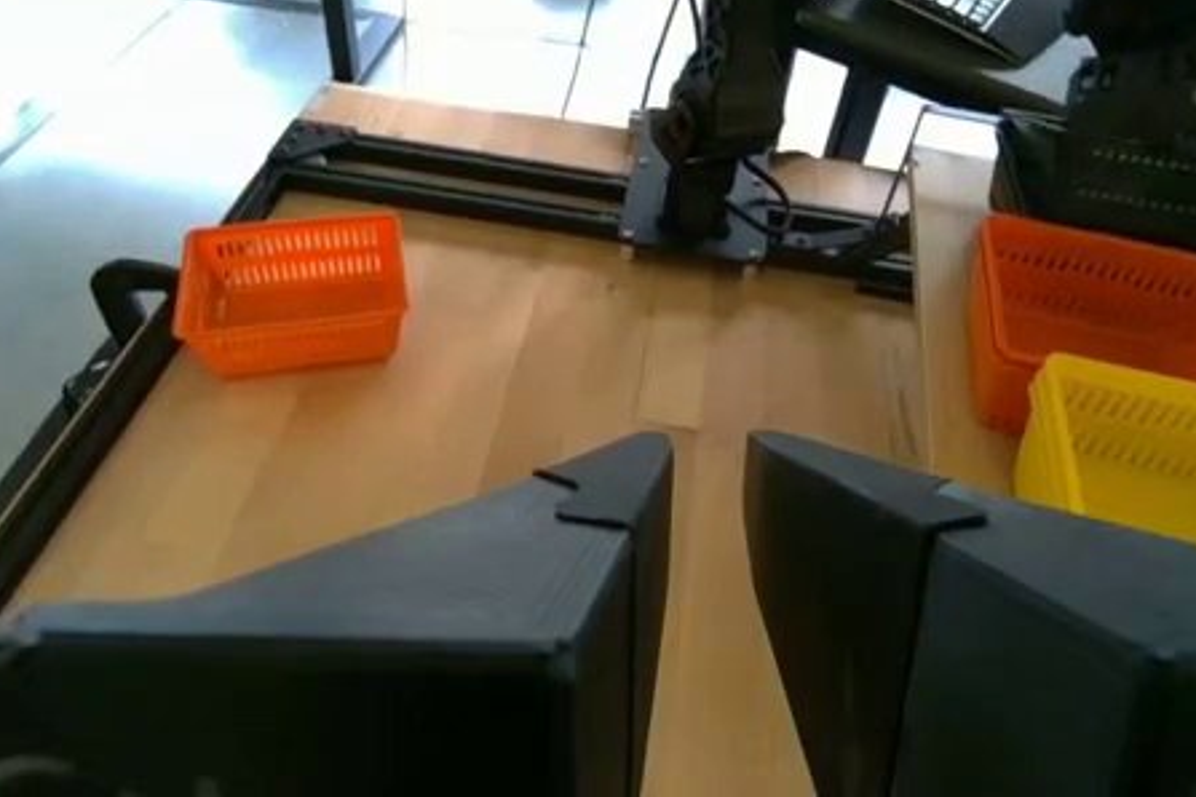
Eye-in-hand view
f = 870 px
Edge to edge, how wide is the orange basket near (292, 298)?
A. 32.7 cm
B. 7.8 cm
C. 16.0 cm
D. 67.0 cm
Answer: C.
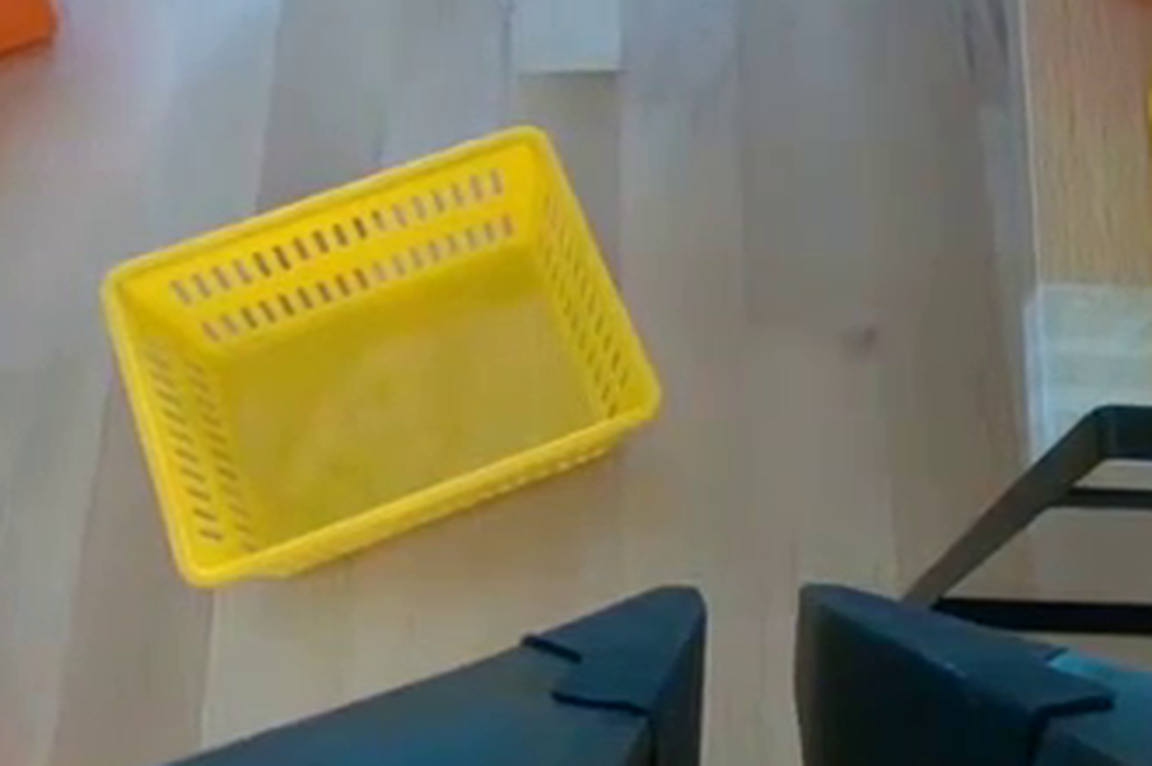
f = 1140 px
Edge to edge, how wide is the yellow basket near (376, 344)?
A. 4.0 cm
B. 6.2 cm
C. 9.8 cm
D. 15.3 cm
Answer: D.
